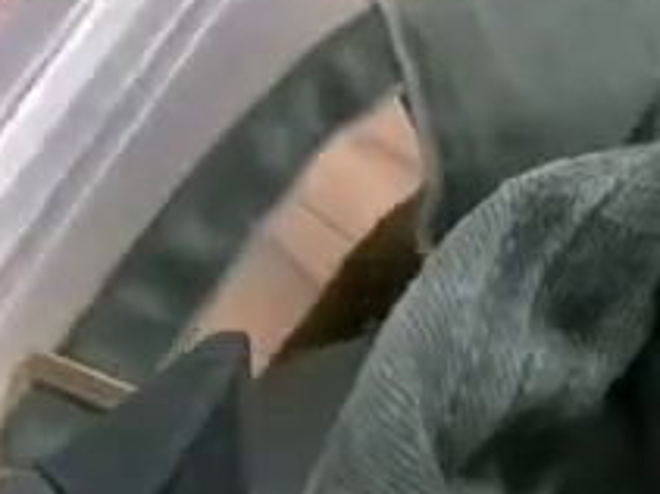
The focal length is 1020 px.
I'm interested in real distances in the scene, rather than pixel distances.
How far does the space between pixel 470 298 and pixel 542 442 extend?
1.6cm

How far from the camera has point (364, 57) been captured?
0.510ft

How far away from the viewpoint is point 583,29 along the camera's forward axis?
17.5 centimetres

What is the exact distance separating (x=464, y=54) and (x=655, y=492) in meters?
0.086

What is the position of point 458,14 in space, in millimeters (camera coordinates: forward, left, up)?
(164, -21, 38)

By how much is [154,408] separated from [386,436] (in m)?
0.021

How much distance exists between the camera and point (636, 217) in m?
0.092

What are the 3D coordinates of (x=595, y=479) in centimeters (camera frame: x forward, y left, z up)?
(10.1, -2.6, -2.3)

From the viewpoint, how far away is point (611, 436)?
0.330 feet

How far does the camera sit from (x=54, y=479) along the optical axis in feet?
0.243

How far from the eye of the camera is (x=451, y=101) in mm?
163

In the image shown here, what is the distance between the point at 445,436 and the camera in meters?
0.093

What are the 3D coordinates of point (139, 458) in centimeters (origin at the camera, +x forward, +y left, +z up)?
(7.7, 1.4, -1.6)

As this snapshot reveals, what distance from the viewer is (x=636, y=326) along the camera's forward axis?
0.317 feet

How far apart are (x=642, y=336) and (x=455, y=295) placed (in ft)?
0.063

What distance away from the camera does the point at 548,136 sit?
0.554 feet
